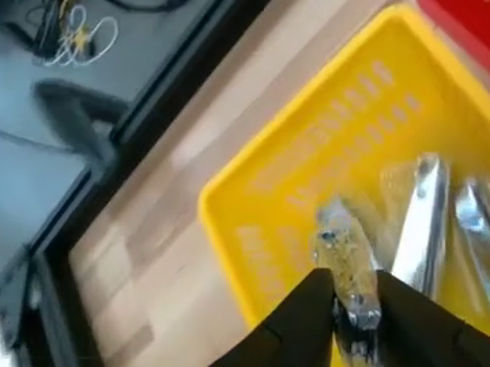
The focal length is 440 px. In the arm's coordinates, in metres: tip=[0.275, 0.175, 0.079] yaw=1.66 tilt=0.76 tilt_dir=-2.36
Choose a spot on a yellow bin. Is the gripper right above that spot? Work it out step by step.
Yellow bin: pixel (266, 205)
Where the gripper would land: (352, 293)
Offset right in the picture ≈ -0.072 m
Offset up in the picture ≈ 0.043 m
Picture right, in the arm's axes = (cos(yaw), sin(yaw)) = (cos(1.66), sin(1.66)) = (-0.089, 0.996)
Picture up, in the arm's axes = (-sin(yaw), cos(yaw)) = (-0.996, -0.089)
Move = offset right * picture right + offset up * picture up = -0.072 * (-0.089, 0.996) + 0.043 * (-0.996, -0.089) = (-0.036, -0.076) m
Target = tip + move = (0.275, 0.175) + (-0.036, -0.076) = (0.239, 0.099) m
Length of the move = sqrt((-0.036)^2 + (-0.076)^2) = 0.084 m
Lined up (within 0.02 m)? 0.084 >= 0.02, so no
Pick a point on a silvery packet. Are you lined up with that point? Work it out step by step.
Silvery packet: pixel (345, 273)
Where the gripper would land: (352, 293)
Offset right in the picture ≈ 0.003 m
Offset up in the picture ≈ 0.004 m
Picture right, in the arm's axes = (cos(yaw), sin(yaw)) = (cos(1.66), sin(1.66)) = (-0.089, 0.996)
Picture up, in the arm's axes = (-sin(yaw), cos(yaw)) = (-0.996, -0.089)
Move = offset right * picture right + offset up * picture up = 0.003 * (-0.089, 0.996) + 0.004 * (-0.996, -0.089) = (-0.004, 0.003) m
Target = tip + move = (0.275, 0.175) + (-0.004, 0.003) = (0.271, 0.178) m
Length of the move = sqrt((-0.004)^2 + 0.003^2) = 0.005 m
Lined up (within 0.02 m)? 0.005 < 0.02, so yes
